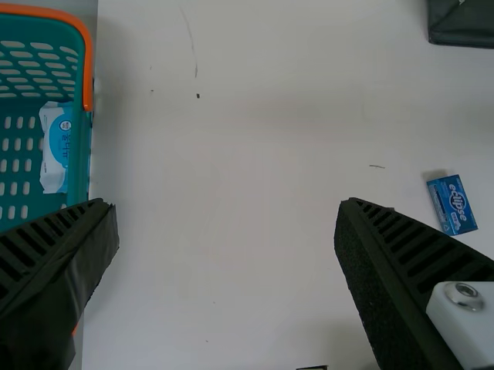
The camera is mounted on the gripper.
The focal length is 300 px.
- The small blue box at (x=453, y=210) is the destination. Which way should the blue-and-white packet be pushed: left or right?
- right
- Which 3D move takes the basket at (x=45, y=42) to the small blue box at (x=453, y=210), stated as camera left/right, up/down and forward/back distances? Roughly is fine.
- 52 centimetres to the right; 21 centimetres down; 2 centimetres forward
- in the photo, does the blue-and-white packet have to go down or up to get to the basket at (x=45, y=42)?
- up
